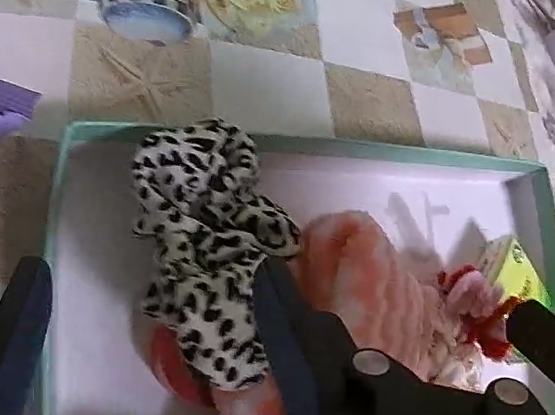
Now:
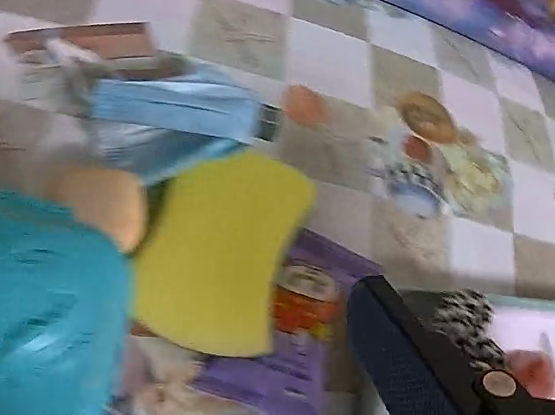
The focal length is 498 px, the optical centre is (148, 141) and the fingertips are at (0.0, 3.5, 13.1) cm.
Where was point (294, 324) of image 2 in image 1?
out of view
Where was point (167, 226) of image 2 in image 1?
out of view
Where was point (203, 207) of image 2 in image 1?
out of view
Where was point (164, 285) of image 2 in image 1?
out of view
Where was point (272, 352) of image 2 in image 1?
out of view
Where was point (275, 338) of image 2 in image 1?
out of view
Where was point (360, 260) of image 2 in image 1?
[23, 94]
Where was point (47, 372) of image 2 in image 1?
out of view
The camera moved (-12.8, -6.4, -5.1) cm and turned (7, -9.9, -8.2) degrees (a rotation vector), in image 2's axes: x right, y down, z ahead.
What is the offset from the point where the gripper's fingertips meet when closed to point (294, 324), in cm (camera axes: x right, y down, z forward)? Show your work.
Match in image 1: out of view, so can't triangulate
Estimated depth ≈ 21.5 cm
Right of the camera ≈ 6.8 cm
Down from the camera ≈ 8.6 cm
From the fingertips = (right, down, depth) − fingertips = (6.8, 8.6, 21.5) − (0.0, 3.5, 13.1) = (6.8, 5.1, 8.4) cm
Would closing now pinch that exact spot? no
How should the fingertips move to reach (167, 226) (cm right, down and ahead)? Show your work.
Match in image 1: out of view, so can't triangulate
Estimated depth ≈ 23.2 cm
Right of the camera = (x − centre x) × depth / focal length = (167 − 148) × 23.2 / 498 = 0.9 cm
Down from the camera = (y − centre y) × depth / focal length = (226 − 141) × 23.2 / 498 = 4.0 cm
From the fingertips = (right, down, depth) − fingertips = (0.9, 4.0, 23.2) − (0.0, 3.5, 13.1) = (0.9, 0.5, 10.1) cm
Would closing now pinch that exact spot? no
